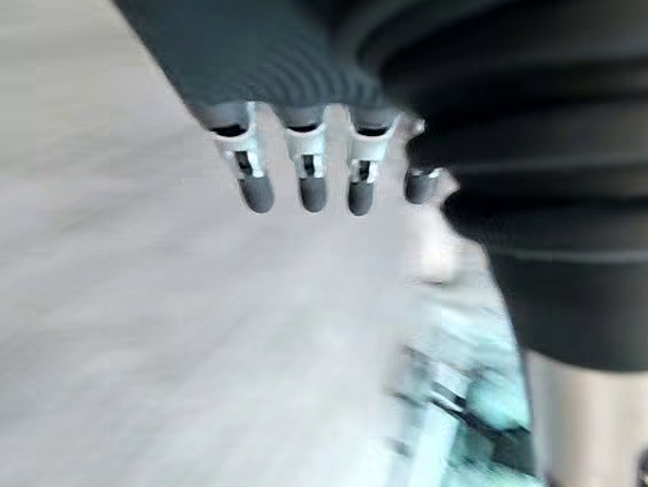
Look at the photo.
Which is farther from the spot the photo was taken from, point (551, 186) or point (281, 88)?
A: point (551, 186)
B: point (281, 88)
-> B
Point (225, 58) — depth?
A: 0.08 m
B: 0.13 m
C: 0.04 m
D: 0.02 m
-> A
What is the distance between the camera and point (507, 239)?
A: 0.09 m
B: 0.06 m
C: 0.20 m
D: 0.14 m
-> B
